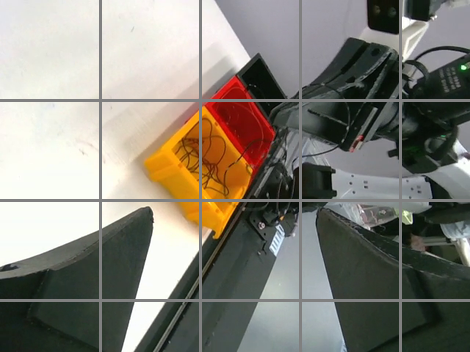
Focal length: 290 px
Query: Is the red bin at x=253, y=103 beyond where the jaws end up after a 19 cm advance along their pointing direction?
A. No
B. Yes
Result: B. Yes
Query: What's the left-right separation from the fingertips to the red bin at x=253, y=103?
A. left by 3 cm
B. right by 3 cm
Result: B. right by 3 cm
